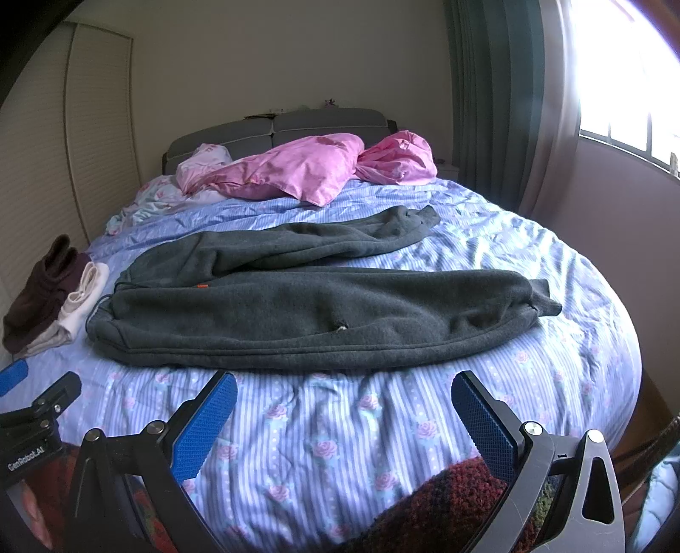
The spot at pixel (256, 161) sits 74.5 cm from the camera.
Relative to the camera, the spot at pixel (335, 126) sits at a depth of 167.5 cm.
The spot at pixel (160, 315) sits 32.6 cm from the camera.
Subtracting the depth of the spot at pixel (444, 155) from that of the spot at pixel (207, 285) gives -167.7 cm.
